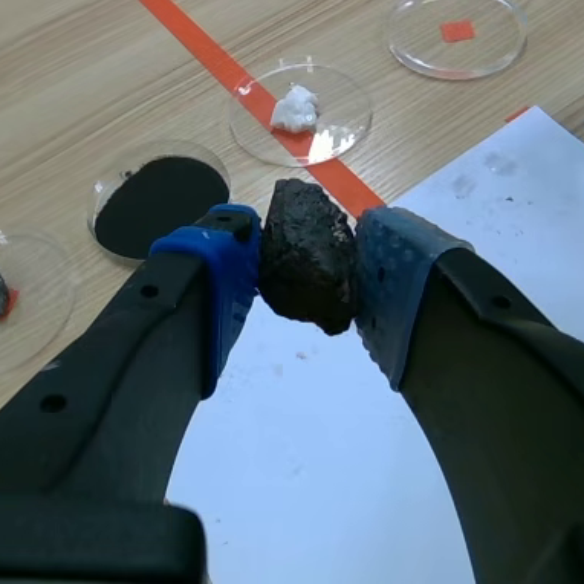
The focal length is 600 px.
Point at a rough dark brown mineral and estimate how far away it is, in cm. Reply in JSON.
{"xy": [306, 239], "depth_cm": 13.7}
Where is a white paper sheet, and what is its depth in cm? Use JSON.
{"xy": [306, 470], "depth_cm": 27.1}
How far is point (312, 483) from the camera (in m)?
0.268
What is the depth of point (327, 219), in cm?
14.4
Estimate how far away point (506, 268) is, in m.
0.312
